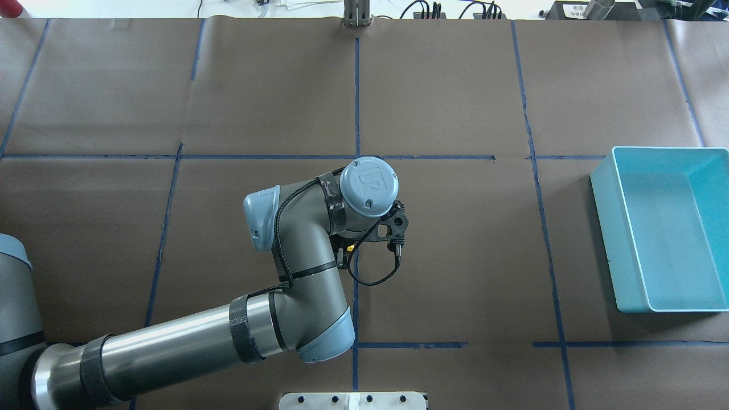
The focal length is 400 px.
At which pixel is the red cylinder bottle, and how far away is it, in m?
(8, 8), 1.141 m
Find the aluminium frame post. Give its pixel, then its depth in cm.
(350, 9), 98.7 cm
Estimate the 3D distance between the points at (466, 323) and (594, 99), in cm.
63.1
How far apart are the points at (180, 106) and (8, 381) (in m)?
0.67
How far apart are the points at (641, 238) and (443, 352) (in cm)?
48.0
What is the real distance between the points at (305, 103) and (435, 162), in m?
0.34
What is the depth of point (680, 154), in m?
0.82
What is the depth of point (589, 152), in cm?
90.3
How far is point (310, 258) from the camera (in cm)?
48.0
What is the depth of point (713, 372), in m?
0.75
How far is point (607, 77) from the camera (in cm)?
98.2
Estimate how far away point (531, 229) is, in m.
0.84
